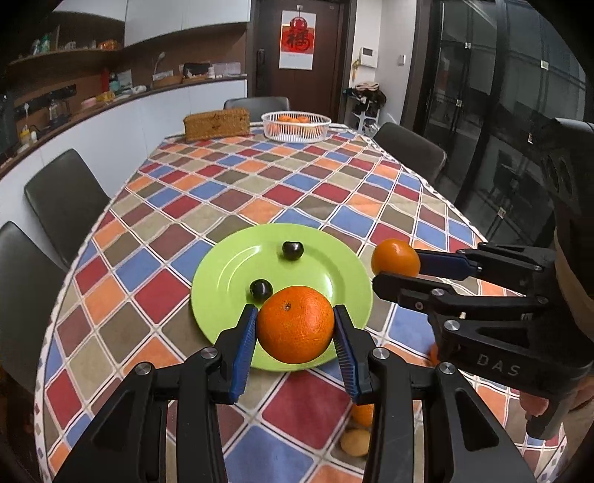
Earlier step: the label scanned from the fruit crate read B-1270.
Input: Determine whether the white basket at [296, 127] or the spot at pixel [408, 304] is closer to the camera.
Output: the spot at pixel [408, 304]
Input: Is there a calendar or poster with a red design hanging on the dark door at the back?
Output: Yes, one with a red design hangs on the door.
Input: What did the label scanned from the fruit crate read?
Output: The label read B-1270.
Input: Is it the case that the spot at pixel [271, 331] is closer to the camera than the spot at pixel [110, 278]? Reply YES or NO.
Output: YES
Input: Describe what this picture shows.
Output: Black robotic grippers reach over a table with a colorful diamond-patterned covering, where one holds an orange in front of a green plate with two dark round items on it, and another at the right holds a smaller orange fruit.
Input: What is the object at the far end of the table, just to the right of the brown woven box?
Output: A white basket
